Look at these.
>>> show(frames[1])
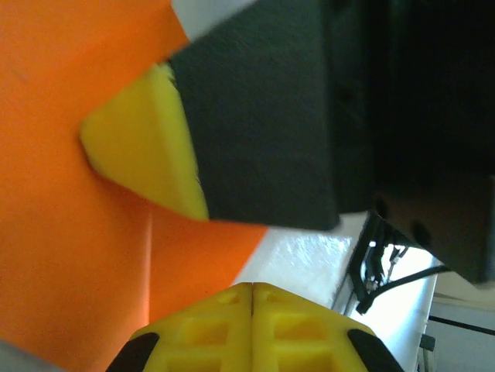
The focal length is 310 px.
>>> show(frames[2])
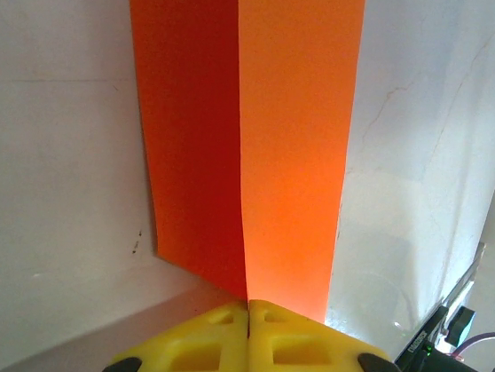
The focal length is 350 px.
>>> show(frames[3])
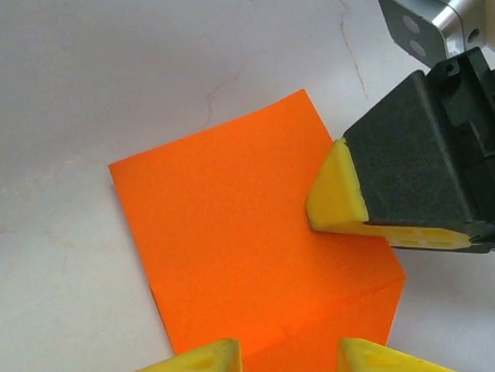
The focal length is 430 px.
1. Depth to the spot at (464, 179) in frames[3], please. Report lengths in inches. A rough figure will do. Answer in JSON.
{"estimate_in": 5}
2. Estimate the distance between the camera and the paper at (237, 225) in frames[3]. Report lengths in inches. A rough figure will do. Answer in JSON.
{"estimate_in": 7}
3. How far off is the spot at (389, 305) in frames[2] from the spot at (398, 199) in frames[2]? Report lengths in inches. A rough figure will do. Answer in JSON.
{"estimate_in": 4}
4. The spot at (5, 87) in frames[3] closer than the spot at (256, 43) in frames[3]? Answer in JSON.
{"estimate": true}
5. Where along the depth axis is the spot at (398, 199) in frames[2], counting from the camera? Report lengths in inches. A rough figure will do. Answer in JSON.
{"estimate_in": 9}
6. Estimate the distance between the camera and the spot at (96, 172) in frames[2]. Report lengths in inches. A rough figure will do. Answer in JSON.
{"estimate_in": 3}
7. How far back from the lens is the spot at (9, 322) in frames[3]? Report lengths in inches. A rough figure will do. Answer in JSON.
{"estimate_in": 7}
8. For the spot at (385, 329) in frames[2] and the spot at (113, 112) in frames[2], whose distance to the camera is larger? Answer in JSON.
{"estimate": "spot at (385, 329) in frames[2]"}
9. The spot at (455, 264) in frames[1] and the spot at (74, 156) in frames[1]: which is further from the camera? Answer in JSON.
{"estimate": "spot at (74, 156) in frames[1]"}
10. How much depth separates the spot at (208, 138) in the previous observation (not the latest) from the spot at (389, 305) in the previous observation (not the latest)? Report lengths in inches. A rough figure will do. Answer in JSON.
{"estimate_in": 8}
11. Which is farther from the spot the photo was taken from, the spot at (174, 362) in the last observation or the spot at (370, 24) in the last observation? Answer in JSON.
{"estimate": "spot at (370, 24) in the last observation"}
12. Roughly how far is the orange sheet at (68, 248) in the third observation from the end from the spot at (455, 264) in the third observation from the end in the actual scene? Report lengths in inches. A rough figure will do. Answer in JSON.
{"estimate_in": 4}
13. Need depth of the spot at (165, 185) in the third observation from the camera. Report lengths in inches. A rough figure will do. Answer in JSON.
{"estimate_in": 8}
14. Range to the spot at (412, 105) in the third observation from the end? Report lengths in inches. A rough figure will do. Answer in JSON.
{"estimate_in": 3}
